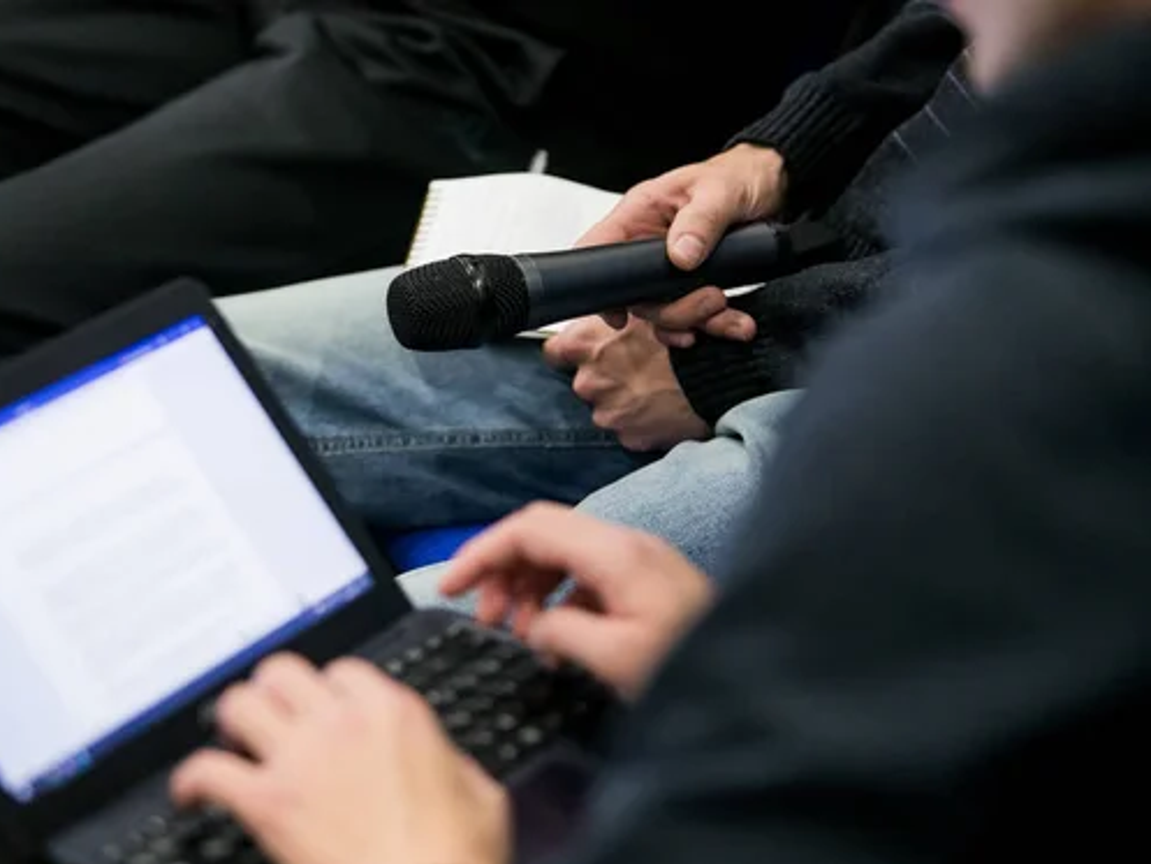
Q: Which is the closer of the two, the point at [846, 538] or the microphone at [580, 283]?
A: The point at [846, 538]
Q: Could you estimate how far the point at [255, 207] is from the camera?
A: 1.70 meters
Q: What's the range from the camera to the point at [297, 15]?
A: 1.79 meters
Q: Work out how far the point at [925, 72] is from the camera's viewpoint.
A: 1.56 meters
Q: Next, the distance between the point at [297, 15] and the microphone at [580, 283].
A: 0.57 meters
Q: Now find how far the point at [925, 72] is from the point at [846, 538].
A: 0.81 meters
